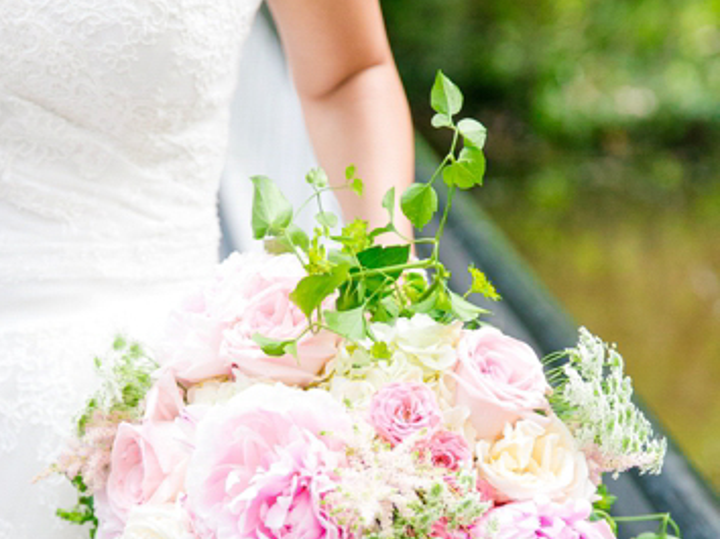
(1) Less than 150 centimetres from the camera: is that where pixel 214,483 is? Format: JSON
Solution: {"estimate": true}
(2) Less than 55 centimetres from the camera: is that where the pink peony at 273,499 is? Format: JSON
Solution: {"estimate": false}
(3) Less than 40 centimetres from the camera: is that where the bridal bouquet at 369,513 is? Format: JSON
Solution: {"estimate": false}
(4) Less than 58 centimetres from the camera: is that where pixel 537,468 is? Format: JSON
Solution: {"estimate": false}
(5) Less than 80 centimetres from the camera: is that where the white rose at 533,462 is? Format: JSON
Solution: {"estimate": false}
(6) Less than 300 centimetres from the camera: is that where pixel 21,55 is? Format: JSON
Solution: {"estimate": true}
